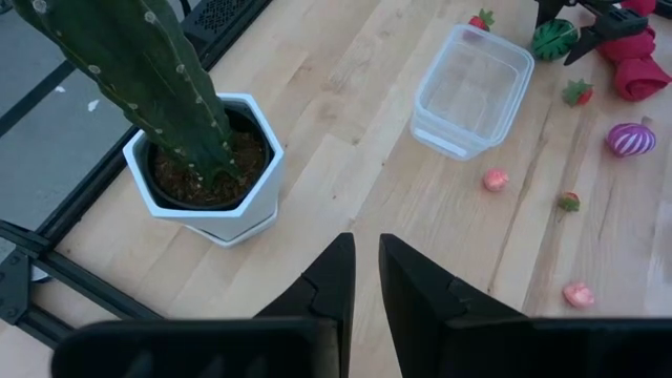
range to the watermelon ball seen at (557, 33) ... 522 millimeters
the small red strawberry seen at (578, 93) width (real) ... 37 millimeters
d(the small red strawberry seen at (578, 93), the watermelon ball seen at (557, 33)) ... 100 millimeters
